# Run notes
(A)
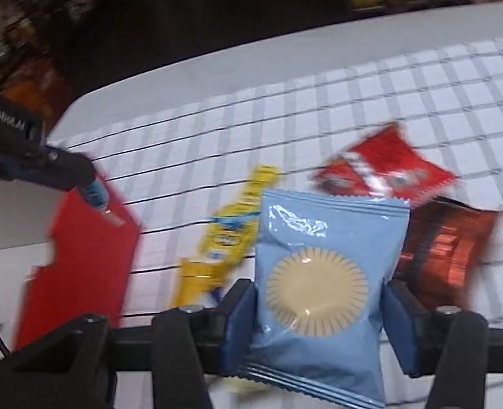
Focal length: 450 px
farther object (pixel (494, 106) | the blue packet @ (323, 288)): pixel (494, 106)
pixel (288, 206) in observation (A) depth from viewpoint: 0.155 m
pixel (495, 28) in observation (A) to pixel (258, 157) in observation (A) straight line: 0.355 m
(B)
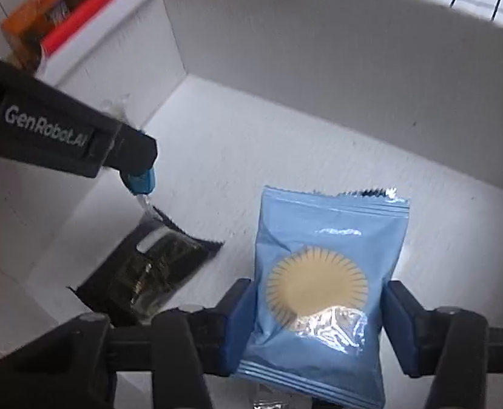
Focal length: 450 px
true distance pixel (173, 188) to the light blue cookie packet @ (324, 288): 0.172 m
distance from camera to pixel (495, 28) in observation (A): 0.493 m
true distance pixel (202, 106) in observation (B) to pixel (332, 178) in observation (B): 0.112 m
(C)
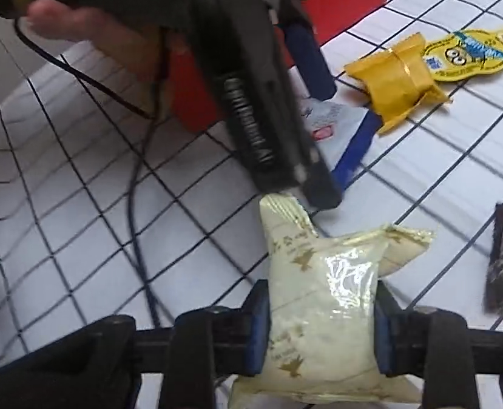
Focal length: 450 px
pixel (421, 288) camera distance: 0.210 m
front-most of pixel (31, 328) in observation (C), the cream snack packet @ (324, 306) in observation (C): the cream snack packet @ (324, 306) in observation (C)
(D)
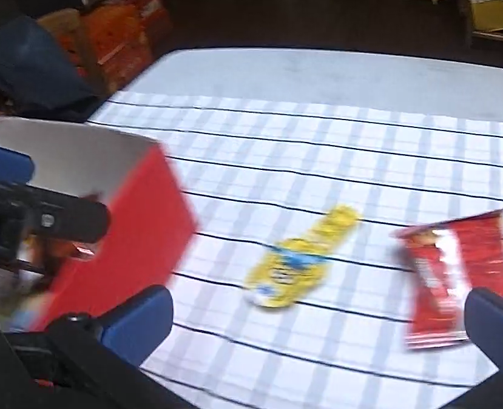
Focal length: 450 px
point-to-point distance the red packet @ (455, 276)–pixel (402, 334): 0.057 m
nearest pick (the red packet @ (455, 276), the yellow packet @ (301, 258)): the red packet
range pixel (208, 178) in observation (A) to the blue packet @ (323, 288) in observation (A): 0.342 m
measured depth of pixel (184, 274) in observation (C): 0.259 m
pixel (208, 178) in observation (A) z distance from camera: 0.470 m
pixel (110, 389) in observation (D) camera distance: 0.067 m
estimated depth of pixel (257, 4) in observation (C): 0.157 m
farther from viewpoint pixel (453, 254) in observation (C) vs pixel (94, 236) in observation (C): pixel (94, 236) in observation (C)
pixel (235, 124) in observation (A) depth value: 0.517 m
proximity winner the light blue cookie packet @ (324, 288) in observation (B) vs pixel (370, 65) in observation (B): the light blue cookie packet @ (324, 288) in observation (B)
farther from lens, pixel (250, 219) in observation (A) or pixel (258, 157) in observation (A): pixel (258, 157) in observation (A)
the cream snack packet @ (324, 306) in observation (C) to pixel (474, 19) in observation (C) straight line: 0.300 m
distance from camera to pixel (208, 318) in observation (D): 0.352 m
